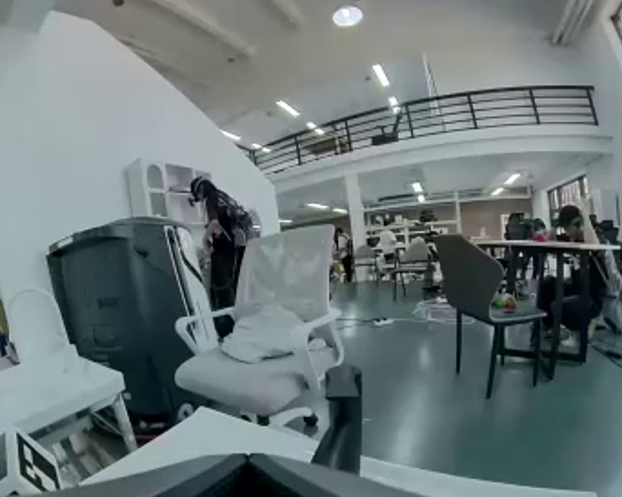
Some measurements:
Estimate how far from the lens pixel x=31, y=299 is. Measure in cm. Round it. About 88 cm.
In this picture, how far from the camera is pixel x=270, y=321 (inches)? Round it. About 38 in.
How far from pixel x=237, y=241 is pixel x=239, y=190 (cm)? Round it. About 185 cm.
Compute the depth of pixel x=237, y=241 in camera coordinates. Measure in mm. About 2226 mm.
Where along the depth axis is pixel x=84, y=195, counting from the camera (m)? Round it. About 1.79 m.
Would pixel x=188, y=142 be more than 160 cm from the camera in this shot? Yep.
